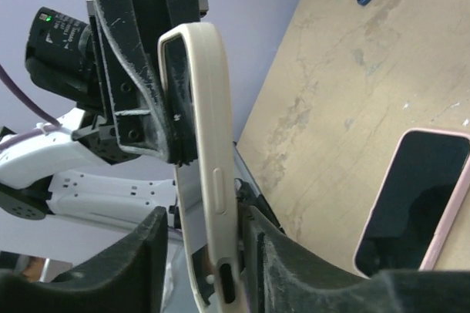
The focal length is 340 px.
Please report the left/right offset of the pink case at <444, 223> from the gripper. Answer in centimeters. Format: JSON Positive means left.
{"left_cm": -18.9}
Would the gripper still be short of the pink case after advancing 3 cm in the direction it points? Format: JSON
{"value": true}
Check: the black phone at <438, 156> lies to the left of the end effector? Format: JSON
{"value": false}
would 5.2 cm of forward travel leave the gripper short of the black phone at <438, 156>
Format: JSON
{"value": true}
